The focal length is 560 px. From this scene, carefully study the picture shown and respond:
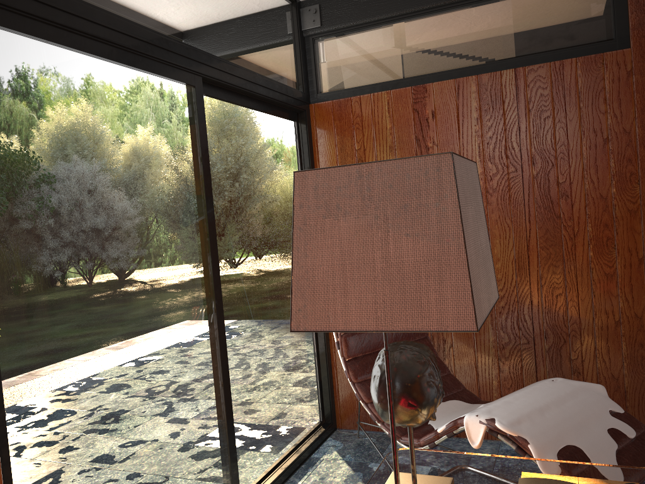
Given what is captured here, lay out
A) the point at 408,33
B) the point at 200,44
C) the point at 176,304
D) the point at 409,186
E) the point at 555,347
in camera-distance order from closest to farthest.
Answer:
the point at 409,186, the point at 176,304, the point at 200,44, the point at 555,347, the point at 408,33

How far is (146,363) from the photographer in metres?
1.94

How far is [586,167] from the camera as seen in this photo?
278 cm

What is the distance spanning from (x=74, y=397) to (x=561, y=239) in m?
2.33

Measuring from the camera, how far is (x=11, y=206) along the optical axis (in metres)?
1.50

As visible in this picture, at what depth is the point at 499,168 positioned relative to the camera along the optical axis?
294 centimetres

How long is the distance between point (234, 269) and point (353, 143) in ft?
3.69

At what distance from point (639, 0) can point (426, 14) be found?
102 centimetres

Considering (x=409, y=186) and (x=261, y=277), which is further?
(x=261, y=277)

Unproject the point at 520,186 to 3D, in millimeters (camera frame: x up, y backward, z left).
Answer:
(286, -2904, -1030)

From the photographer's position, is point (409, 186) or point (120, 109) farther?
point (120, 109)

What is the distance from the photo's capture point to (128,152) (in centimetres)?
192

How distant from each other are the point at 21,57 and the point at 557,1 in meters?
2.47

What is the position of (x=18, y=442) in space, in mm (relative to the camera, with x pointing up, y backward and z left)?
(-530, -1477, 804)

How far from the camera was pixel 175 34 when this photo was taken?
2207mm

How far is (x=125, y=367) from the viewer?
72.7 inches

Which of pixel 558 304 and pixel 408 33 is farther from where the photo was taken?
pixel 408 33

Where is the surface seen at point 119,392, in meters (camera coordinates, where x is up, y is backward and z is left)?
(-0.49, -1.82, 0.66)

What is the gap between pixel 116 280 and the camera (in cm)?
184

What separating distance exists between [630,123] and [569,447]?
1.65m

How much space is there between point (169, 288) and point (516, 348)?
6.14ft

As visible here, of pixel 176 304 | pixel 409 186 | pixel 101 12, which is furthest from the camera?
pixel 176 304

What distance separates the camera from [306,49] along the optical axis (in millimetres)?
3333
